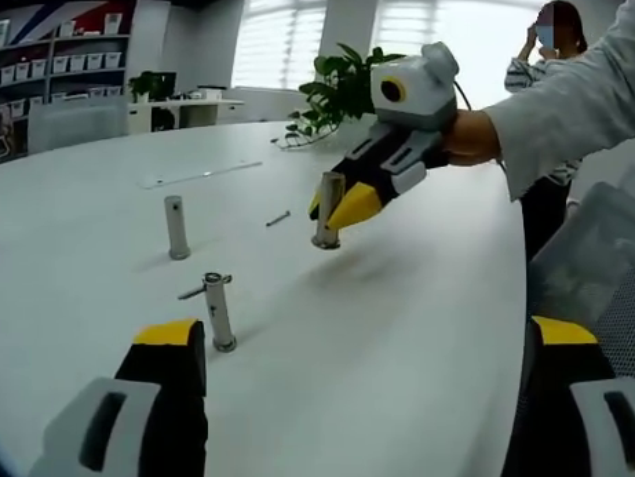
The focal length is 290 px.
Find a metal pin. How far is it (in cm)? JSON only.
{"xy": [327, 239], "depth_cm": 25.2}
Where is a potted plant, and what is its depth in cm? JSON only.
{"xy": [338, 98], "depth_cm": 87.7}
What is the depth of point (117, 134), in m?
0.760
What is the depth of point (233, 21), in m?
3.632
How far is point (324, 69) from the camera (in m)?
0.922
